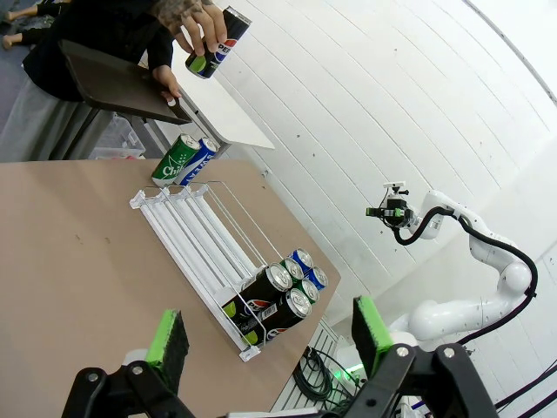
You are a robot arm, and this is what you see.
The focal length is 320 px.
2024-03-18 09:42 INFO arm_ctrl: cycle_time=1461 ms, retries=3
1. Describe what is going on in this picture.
A person holding a dark tray and a drink can stands by a brown table with a white rack of cans on it, while a white robot arm is off to the right.
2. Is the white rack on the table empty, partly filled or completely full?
Partly filled
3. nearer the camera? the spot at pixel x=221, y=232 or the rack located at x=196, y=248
The rack located at x=196, y=248, by the look of it.
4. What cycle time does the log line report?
The log line reports a cycle time of 1461 ms.
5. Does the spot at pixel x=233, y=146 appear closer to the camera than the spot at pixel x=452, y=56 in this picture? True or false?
false
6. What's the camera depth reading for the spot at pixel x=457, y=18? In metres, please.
Somewhere near 1.7 m.
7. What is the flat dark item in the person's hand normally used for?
It is a tray, normally used for carrying food, drinks or other items.
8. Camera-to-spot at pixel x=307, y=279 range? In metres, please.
It's about 0.6 m away.
